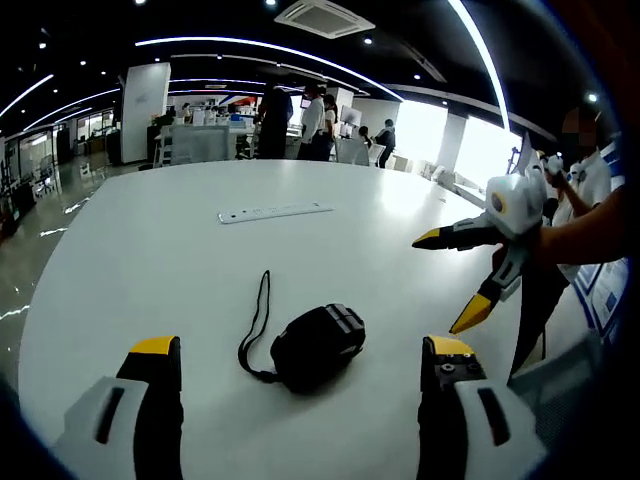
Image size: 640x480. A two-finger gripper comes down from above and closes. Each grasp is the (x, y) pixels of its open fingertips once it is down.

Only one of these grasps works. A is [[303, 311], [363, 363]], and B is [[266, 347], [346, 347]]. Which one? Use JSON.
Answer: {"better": "A", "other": "finger_hits_object"}

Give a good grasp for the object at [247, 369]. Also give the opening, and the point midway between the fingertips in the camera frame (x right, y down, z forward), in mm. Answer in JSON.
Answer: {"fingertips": [[290, 315], [356, 369]], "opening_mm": 79, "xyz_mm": [11, 89, 171]}

